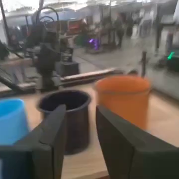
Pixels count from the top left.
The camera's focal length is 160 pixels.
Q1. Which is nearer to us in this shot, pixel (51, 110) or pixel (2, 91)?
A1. Pixel (51, 110)

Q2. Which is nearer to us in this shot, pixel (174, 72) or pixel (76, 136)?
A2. Pixel (76, 136)

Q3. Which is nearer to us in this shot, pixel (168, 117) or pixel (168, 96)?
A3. Pixel (168, 117)

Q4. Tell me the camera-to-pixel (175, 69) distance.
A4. Roughly 3.195 meters

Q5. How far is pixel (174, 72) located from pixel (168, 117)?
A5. Roughly 3.162 meters

